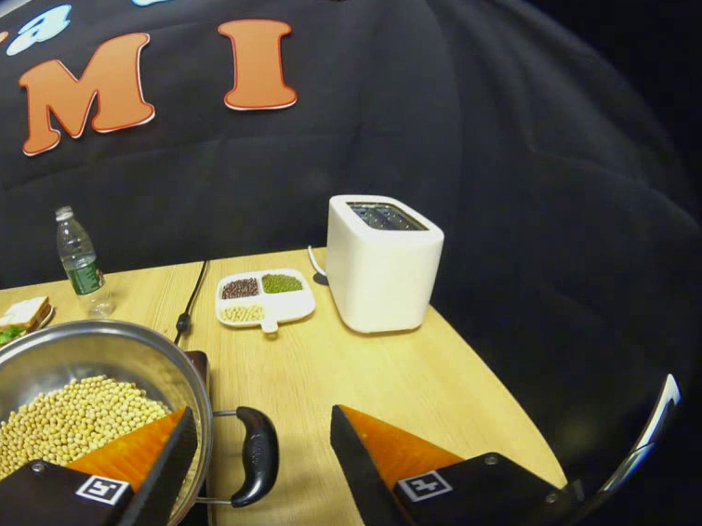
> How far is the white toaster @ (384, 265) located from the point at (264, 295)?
The estimated distance from the point at (264, 295) to the white toaster @ (384, 265) is 22.8 cm.
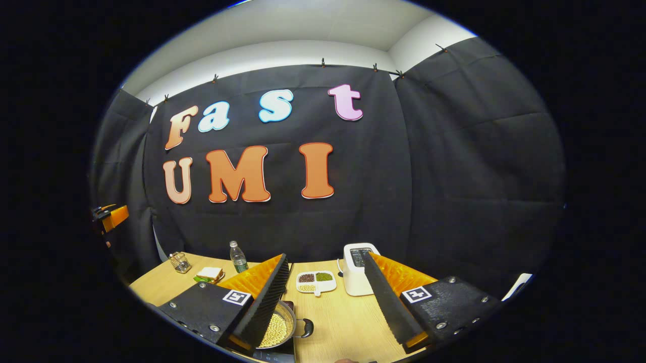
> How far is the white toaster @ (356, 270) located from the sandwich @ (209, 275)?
The estimated distance from the sandwich @ (209, 275) to the white toaster @ (356, 270) is 62.6 cm.
